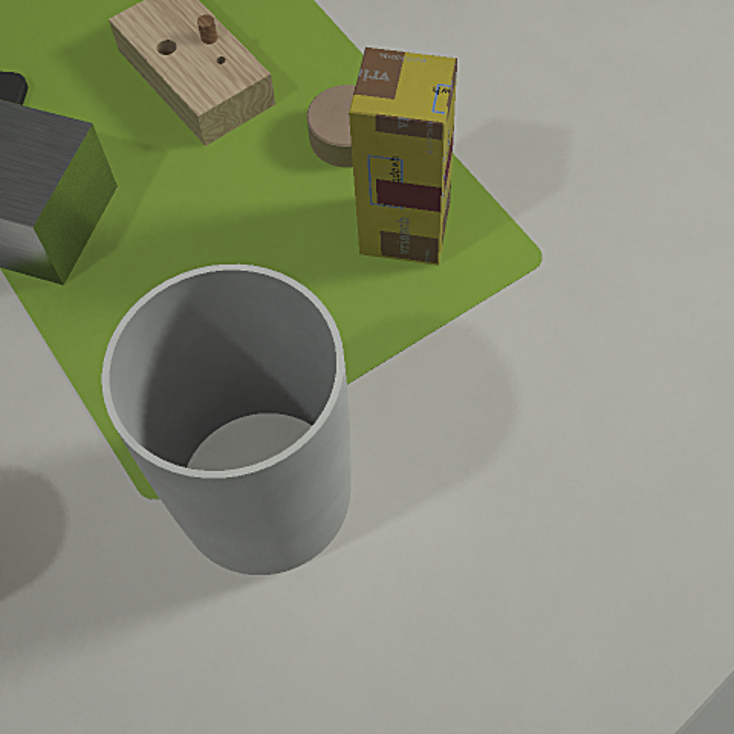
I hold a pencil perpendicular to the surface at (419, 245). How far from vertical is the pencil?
approximately 90 deg
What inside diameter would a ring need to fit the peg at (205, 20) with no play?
approximately 1.1cm
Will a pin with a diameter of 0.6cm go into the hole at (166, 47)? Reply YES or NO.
YES
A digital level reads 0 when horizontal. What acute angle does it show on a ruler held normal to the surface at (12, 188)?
approximately 90 deg
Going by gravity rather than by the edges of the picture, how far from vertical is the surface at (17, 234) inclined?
approximately 0 deg
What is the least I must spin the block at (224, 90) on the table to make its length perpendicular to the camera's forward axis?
approximately 52 deg
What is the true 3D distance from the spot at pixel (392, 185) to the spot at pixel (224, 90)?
approximately 15.5cm
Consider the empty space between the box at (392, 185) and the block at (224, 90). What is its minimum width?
approximately 9.7cm
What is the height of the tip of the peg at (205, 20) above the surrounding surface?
approximately 1.5cm
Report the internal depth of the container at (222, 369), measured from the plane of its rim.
approximately 13.7cm
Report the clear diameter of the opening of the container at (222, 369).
approximately 9.4cm
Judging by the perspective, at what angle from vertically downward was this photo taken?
approximately 28 deg
